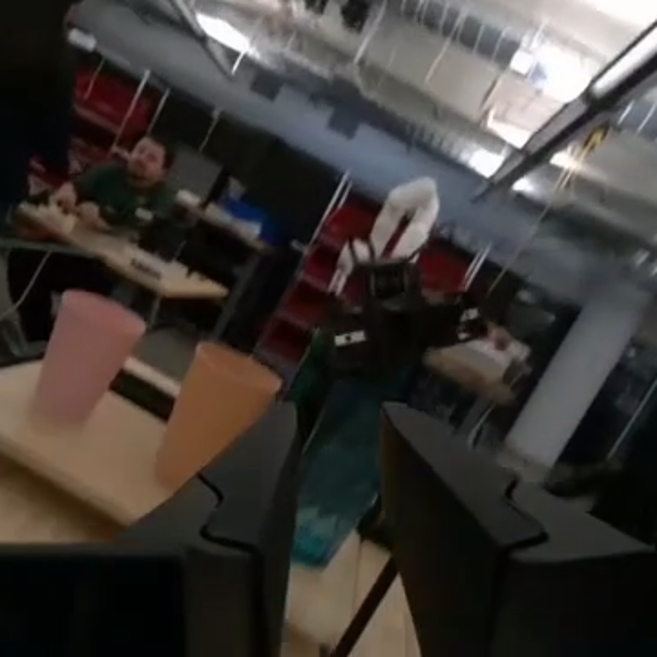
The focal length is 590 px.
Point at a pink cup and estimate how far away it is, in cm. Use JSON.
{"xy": [97, 331], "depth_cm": 52.8}
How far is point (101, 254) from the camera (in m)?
2.123
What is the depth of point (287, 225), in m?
4.790
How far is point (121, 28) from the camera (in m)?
4.772
